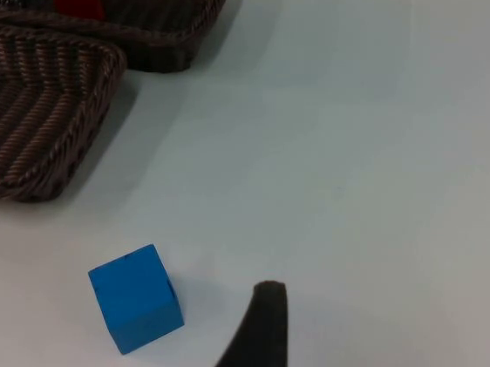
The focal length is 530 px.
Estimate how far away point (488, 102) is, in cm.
55.7
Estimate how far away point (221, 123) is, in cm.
54.4
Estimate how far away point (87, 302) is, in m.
0.420
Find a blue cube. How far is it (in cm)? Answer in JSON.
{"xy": [136, 298], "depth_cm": 37.0}
